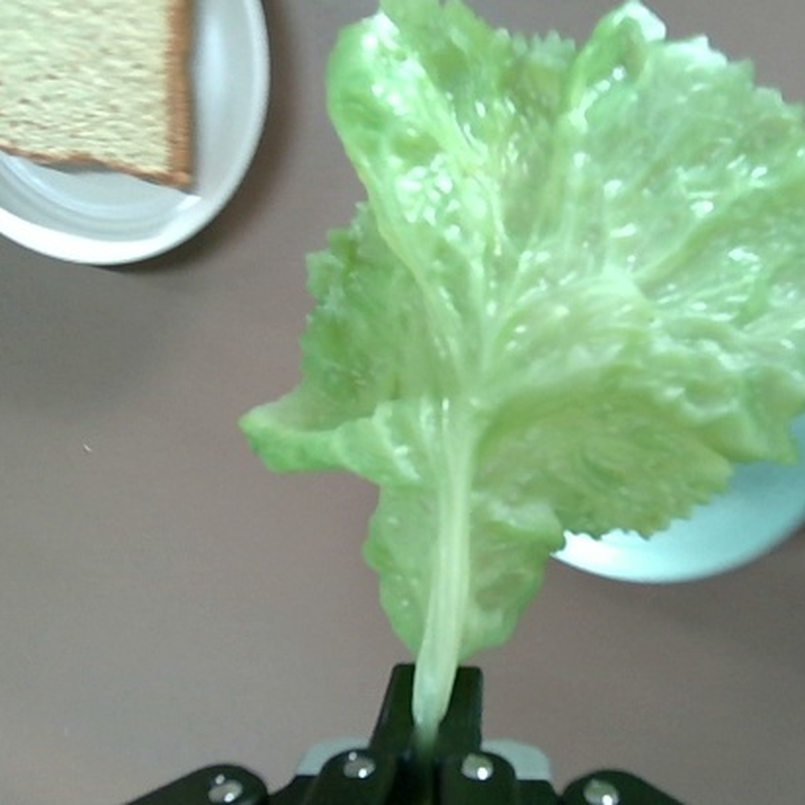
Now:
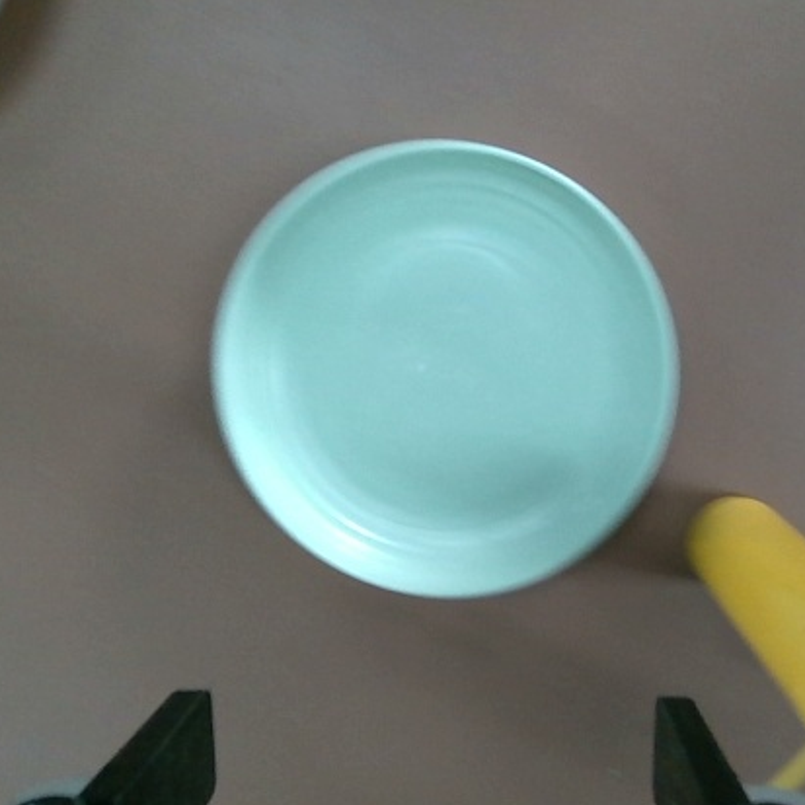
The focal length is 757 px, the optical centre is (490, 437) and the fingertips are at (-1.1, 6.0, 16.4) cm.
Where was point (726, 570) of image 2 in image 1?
out of view
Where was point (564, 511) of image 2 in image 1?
[764, 502]
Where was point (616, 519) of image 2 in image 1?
out of view
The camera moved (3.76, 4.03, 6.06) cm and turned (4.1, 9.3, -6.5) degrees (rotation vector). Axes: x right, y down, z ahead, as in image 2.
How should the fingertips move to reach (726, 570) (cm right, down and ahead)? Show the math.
In image 1: out of view, so can't triangulate
Depth by eye ≈ 31.2 cm
Right of the camera = (x - centre x) * depth / focal length = (726 - 490) * 31.2 / 757 = 9.7 cm
Down from the camera = (y - centre y) * depth / focal length = (570 - 437) * 31.2 / 757 = 5.5 cm
Offset = (right, down, depth) - fingertips = (9.7, 5.5, 31.2) - (-1.1, 6.0, 16.4) = (10.8, -0.5, 14.8) cm
Would the fingertips close on that exact spot? no
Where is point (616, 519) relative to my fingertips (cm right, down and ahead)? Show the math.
In image 1: out of view, so can't triangulate
Depth by eye ≈ 34.3 cm
Right of the camera = (x - centre x) * depth / focal length = (616 - 490) * 34.3 / 757 = 5.7 cm
Down from the camera = (y - centre y) * depth / focal length = (519 - 437) * 34.3 / 757 = 3.7 cm
Offset = (right, down, depth) - fingertips = (5.7, 3.7, 34.3) - (-1.1, 6.0, 16.4) = (6.8, -2.3, 17.9) cm
Would the fingertips close on that exact spot? no
